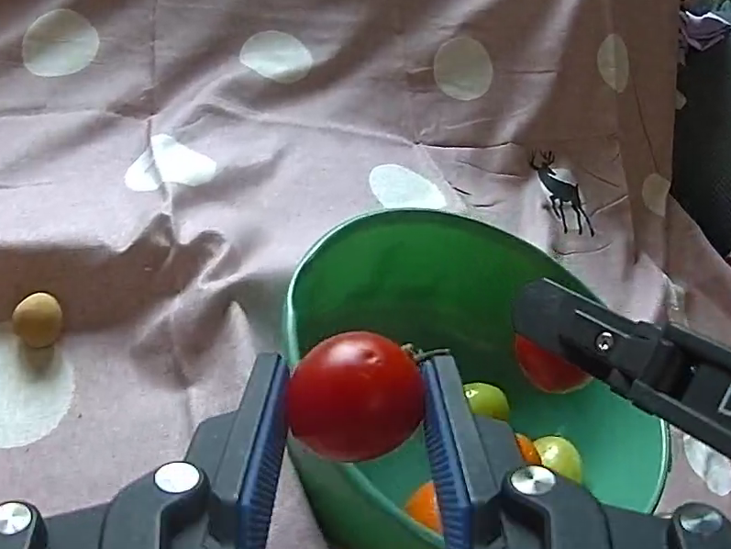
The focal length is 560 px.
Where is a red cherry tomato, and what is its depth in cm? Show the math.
Position in the image: (358, 395)
Opposite edges: (308, 444), (403, 349)
Size in pixels = √((403 - 308)² + (444 - 349)²) = 134 px
Real size ≈ 2.8 cm
Depth = focal length · real size / size in pixels = 560 · 2.8 / 134 = 11.7 cm
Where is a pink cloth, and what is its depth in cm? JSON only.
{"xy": [159, 60], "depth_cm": 43.1}
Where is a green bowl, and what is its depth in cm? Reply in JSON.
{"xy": [429, 279], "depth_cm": 33.7}
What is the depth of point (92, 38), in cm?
41.3
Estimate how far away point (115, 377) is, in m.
0.250
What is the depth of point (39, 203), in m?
0.301
